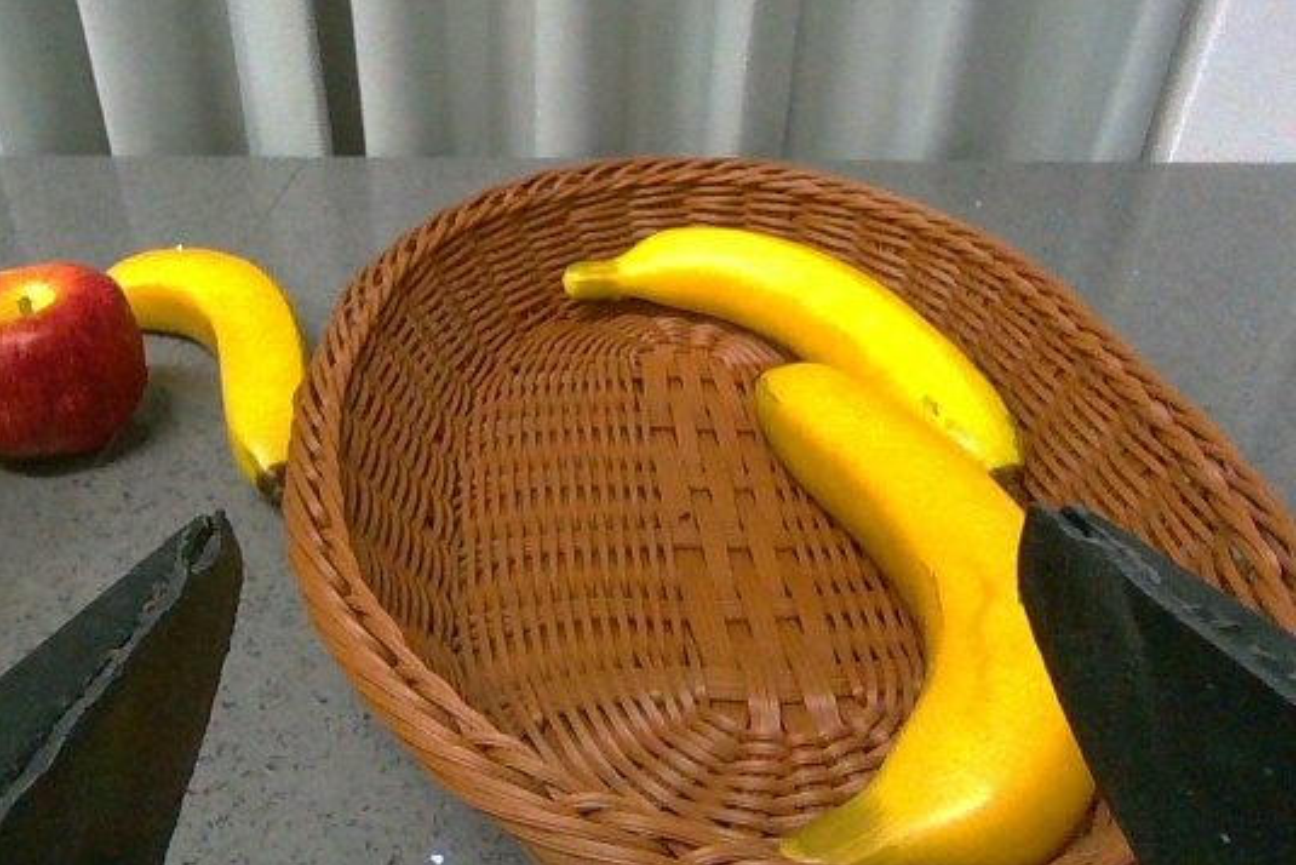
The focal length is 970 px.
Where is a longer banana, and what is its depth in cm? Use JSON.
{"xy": [776, 287], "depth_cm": 38.6}
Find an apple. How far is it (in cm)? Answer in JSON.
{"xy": [39, 342], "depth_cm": 33.4}
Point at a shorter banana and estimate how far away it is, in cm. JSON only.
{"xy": [207, 294], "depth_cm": 40.6}
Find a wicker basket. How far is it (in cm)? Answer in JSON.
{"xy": [565, 573], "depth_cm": 29.5}
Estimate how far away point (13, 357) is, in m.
0.330
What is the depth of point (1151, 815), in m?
0.083
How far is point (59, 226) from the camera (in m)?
0.546
